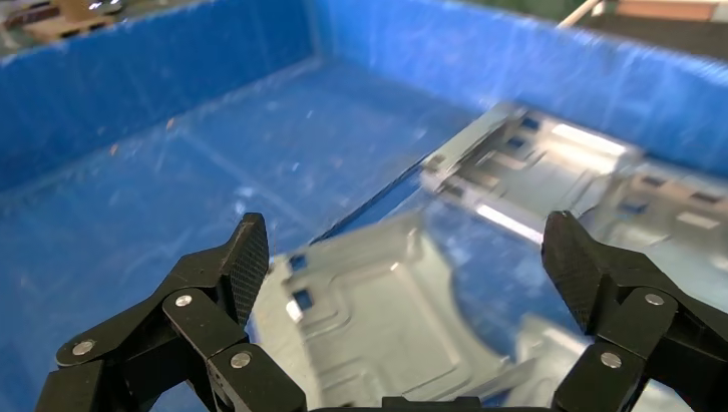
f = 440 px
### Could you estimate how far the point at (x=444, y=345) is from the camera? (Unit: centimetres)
21.6 centimetres

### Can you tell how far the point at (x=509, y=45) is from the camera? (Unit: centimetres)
34.5 centimetres

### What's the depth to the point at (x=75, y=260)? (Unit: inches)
10.9 inches

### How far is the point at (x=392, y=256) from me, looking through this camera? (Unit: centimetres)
26.1 centimetres

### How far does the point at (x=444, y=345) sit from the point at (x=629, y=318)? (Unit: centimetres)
13.1 centimetres

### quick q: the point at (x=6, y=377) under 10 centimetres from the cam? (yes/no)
No

